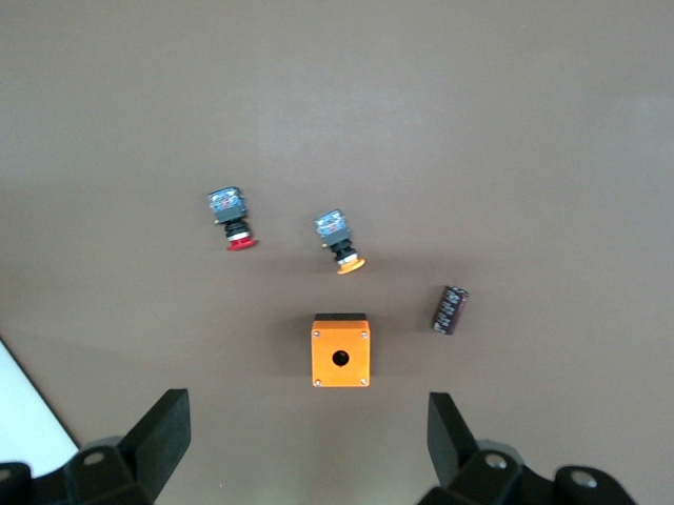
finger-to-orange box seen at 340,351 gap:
0.363 m
